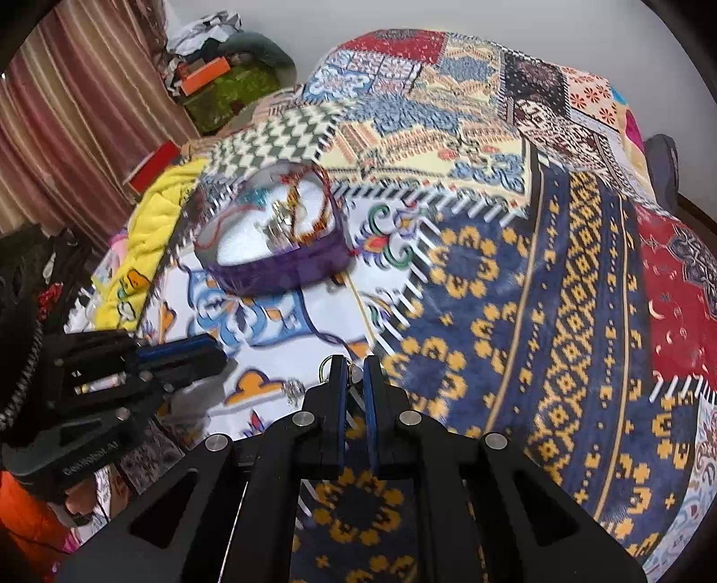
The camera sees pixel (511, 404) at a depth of 11.1 cm.
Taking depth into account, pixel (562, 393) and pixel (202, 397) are 19.9 cm apart.
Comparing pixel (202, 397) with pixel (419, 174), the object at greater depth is pixel (419, 174).
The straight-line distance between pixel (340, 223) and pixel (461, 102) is 40.9 cm.
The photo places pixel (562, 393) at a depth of 10.2 cm.
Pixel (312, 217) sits 15.8 cm from the camera.
